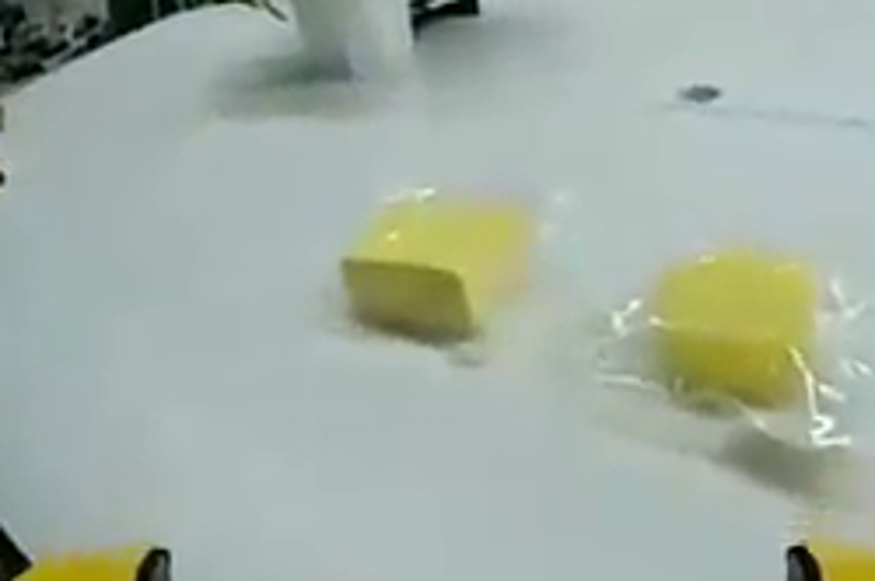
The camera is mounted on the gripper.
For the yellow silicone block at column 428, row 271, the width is 0.098 m.
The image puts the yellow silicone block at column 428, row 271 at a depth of 0.398 m.
